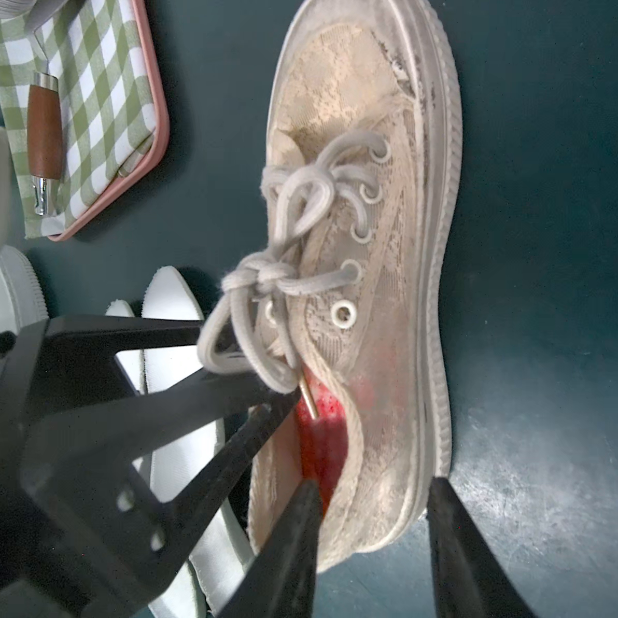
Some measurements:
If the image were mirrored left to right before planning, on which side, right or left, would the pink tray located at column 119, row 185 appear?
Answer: right
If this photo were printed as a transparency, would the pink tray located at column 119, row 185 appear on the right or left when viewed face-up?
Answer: left
